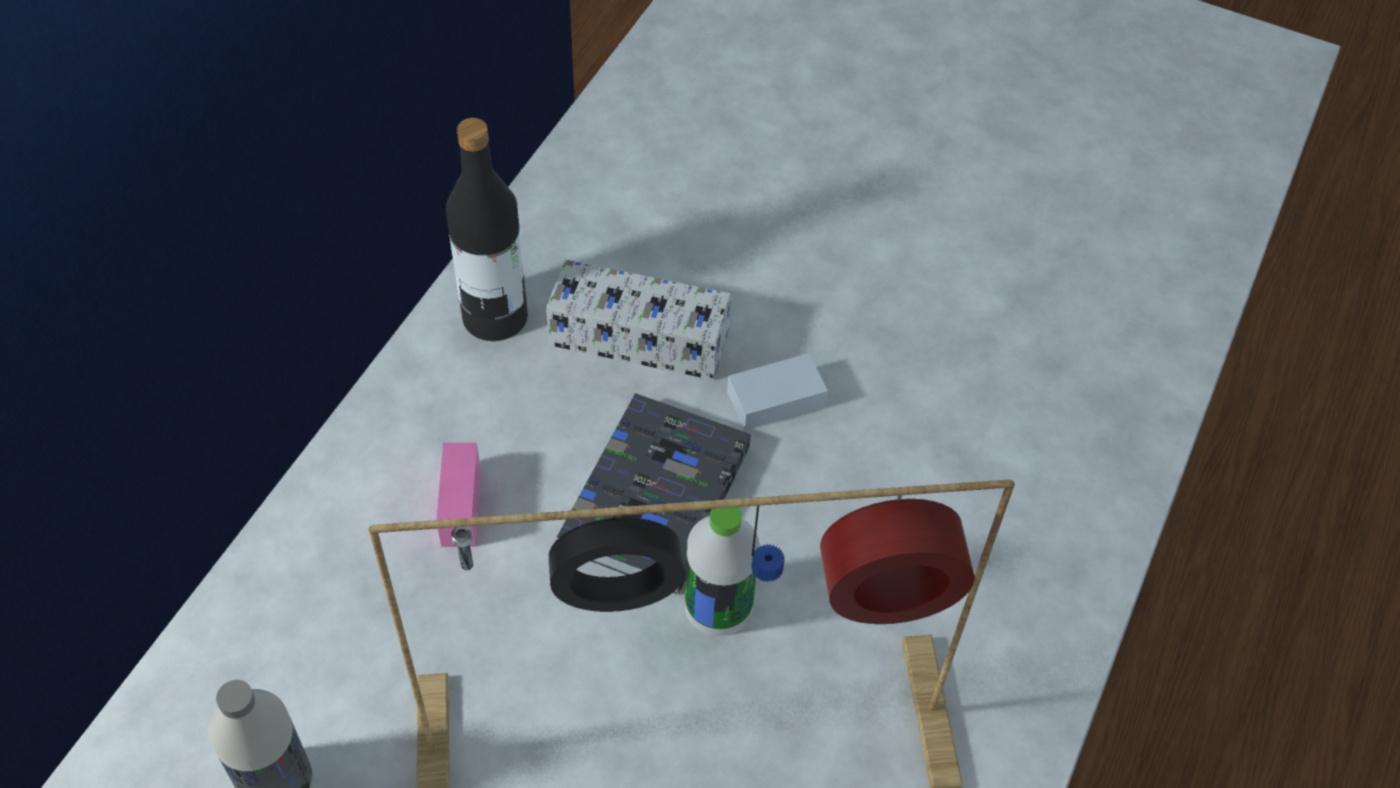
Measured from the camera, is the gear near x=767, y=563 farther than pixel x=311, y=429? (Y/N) N.
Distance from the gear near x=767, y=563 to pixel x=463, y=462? 0.50 meters.
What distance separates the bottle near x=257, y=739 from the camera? 1.36 meters.
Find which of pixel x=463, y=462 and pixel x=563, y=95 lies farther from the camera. Pixel x=563, y=95.
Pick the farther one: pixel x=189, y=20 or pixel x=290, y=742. Pixel x=189, y=20.
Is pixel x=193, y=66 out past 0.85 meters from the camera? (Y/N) Y.
